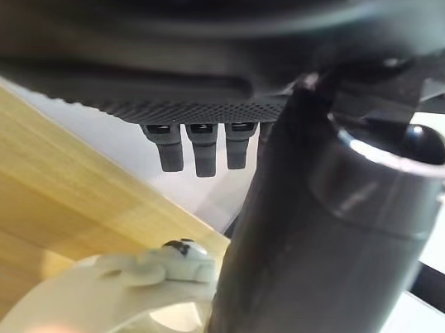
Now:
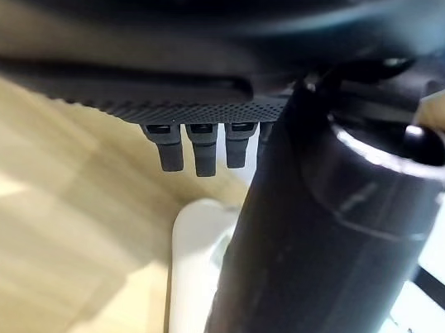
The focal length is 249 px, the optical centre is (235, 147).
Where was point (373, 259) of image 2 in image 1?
on the gripper
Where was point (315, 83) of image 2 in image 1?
on the gripper
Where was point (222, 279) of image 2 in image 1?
on the gripper
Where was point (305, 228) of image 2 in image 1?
on the gripper
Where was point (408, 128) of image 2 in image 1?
on the gripper
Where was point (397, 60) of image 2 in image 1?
on the gripper
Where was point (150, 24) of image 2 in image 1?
on the gripper
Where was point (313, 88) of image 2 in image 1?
on the gripper
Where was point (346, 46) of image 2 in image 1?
on the gripper
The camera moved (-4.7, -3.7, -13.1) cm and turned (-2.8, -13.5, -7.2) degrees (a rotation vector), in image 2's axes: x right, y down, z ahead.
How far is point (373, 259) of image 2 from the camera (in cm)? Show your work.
Match in image 1: it moves with the camera, so can't triangulate
Depth by eye ≈ 6.1 cm
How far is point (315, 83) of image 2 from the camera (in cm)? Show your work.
Match in image 1: it moves with the camera, so can't triangulate
Depth by eye ≈ 6.3 cm
